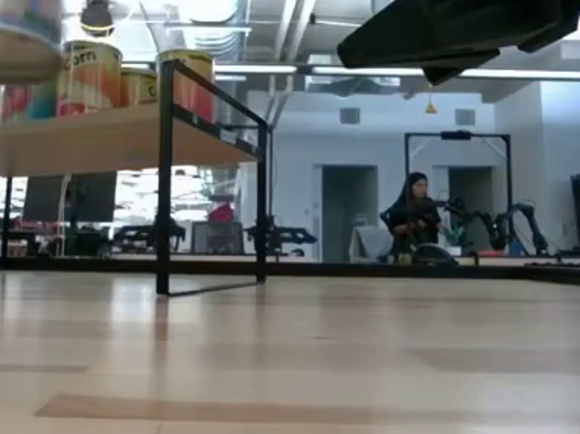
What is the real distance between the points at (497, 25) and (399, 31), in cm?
3.7
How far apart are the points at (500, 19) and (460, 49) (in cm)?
2.9
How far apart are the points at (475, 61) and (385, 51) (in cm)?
6.3
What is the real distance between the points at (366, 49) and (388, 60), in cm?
1.6
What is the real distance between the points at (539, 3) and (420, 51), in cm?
4.5
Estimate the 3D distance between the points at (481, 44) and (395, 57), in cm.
4.4
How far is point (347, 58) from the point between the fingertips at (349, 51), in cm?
0.4
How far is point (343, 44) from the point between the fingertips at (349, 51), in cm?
0.4
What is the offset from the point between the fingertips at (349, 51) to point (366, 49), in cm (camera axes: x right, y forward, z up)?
0.5, -0.7, -0.1
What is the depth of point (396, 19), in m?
0.211
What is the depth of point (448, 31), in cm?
20.6
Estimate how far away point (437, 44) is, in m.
0.209
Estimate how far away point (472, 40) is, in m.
0.207
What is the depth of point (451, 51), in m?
0.229
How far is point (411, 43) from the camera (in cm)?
21.0
